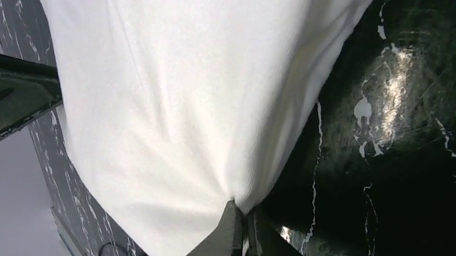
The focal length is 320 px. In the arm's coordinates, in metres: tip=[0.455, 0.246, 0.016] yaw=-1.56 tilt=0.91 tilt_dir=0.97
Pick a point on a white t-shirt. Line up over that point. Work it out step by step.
White t-shirt: pixel (189, 89)
Spot straight below the gripper: (255, 204)
Gap right in the picture ≈ -0.023 m
Gap up in the picture ≈ 0.053 m
Picture right, in the arm's axes = (cos(yaw), sin(yaw)) = (cos(-1.56), sin(-1.56)) = (0.011, -1.000)
Picture up, in the arm's axes = (-sin(yaw), cos(yaw)) = (1.000, 0.011)
Move = gap right × picture right + gap up × picture up = -0.023 × (0.011, -1.000) + 0.053 × (1.000, 0.011) = (0.053, 0.024) m
Goal = tip + move = (0.455, 0.246) + (0.053, 0.024) = (0.508, 0.270) m
Length of the move = √(0.053² + 0.024²) = 0.058 m
Already lined up (within 0.02 m)? 0.058 ≥ 0.02, so no
